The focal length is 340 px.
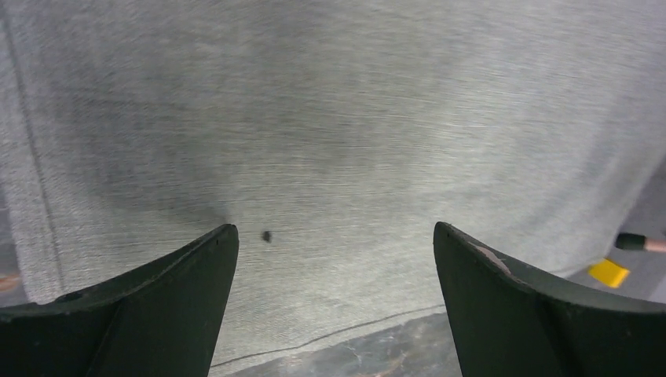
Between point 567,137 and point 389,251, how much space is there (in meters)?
0.162

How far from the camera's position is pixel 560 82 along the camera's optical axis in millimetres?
217

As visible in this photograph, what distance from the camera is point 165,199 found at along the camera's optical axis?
0.137m

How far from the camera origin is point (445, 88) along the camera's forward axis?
0.580ft

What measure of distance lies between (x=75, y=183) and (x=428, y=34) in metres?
0.158

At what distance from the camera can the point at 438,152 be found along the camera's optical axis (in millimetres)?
196

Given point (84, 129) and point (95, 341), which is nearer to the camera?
point (95, 341)

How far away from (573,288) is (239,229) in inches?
5.10

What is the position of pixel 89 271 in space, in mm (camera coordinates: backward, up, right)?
(-136, -33, -101)

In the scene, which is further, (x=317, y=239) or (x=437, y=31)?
(x=317, y=239)

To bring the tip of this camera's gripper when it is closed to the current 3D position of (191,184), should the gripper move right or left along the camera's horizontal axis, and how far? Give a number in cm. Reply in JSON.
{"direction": "left", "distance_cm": 5.9}

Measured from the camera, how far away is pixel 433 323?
0.283 meters

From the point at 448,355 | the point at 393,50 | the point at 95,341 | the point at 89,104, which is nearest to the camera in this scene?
the point at 95,341

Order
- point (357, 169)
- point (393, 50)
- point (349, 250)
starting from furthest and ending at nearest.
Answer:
point (349, 250) > point (357, 169) > point (393, 50)

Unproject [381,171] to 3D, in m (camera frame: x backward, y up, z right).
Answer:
(-0.183, 0.010, 0.023)

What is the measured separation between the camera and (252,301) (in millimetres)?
183

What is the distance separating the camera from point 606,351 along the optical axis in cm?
5.4

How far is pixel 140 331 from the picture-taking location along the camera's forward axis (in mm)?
76

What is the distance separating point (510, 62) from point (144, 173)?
0.632 feet

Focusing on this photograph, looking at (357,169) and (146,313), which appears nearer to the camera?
(146,313)

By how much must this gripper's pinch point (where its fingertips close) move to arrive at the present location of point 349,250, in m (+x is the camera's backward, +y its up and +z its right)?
(-0.049, -0.017, 0.008)

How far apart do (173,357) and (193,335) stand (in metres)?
0.012

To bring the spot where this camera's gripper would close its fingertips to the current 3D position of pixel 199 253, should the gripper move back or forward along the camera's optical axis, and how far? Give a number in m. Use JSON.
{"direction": "back", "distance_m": 0.041}

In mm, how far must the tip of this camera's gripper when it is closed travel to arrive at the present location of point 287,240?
36

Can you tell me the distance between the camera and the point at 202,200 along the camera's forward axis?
14.5cm

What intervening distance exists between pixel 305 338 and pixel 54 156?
16.6 cm

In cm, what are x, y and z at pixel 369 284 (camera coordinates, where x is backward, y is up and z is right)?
(-22.1, -6.2, 2.0)
